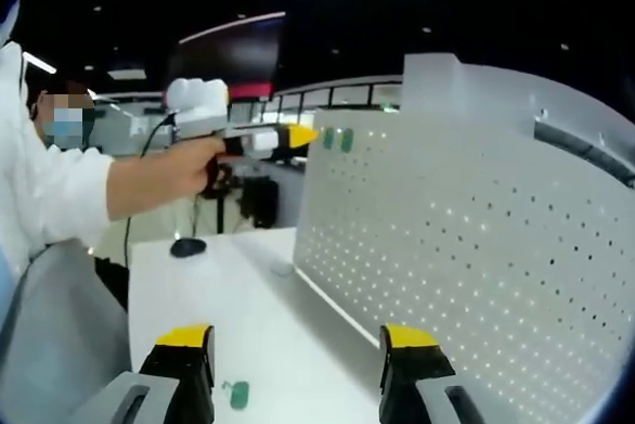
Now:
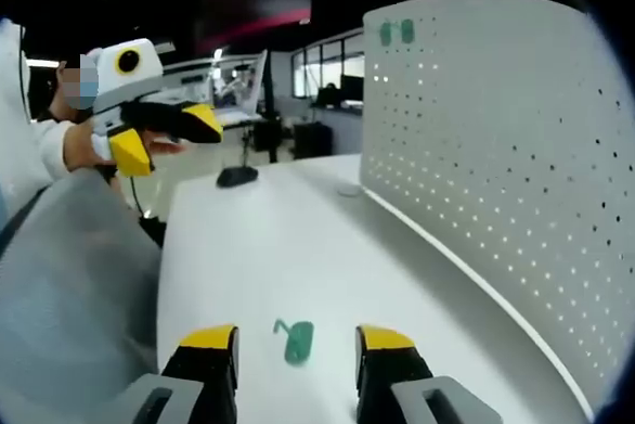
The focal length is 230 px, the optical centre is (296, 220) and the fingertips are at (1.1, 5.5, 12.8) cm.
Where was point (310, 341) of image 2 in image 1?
[247, 395]
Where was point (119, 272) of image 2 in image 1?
[98, 330]
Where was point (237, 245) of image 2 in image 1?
[190, 316]
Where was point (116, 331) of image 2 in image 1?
[98, 381]
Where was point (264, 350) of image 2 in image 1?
[216, 399]
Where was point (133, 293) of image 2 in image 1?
[110, 350]
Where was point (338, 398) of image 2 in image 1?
out of view
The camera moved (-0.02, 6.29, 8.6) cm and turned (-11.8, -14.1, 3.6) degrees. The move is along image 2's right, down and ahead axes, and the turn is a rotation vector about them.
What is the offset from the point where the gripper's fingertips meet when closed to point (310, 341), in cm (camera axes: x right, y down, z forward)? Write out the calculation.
In image 1: (247, 395)
Lens distortion: too large to triangulate
Estimated depth ≈ 18.2 cm
Right of the camera ≈ 1.2 cm
Down from the camera ≈ 10.7 cm
From the fingertips = (right, down, depth) − fingertips = (1.2, 10.7, 18.2) − (1.1, 5.5, 12.8) = (0.1, 5.2, 5.4) cm
Between the fingers? no
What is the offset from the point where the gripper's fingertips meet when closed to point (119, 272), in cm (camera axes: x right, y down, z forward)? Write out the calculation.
In image 1: (98, 330)
Lens distortion: too large to triangulate
Estimated depth ≈ 21.0 cm
Right of the camera ≈ -21.2 cm
Down from the camera ≈ 6.3 cm
From the fingertips = (right, down, depth) − fingertips = (-21.2, 6.3, 21.0) − (1.1, 5.5, 12.8) = (-22.3, 0.8, 8.2) cm
Between the fingers? no
